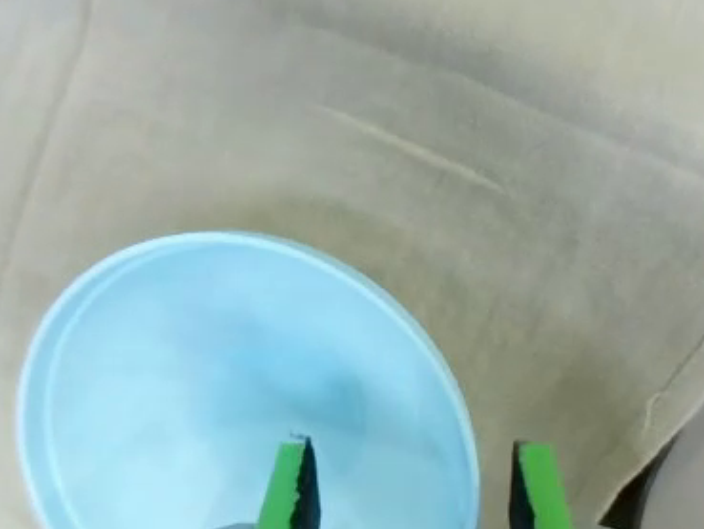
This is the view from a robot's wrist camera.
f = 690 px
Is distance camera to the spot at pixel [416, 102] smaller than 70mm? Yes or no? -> No.
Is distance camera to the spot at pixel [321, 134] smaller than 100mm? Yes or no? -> No.
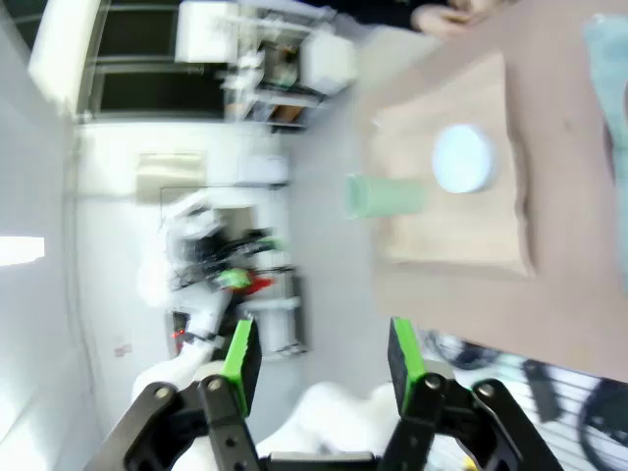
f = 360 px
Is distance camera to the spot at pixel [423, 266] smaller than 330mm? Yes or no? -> No.
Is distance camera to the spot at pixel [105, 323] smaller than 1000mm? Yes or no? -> No.
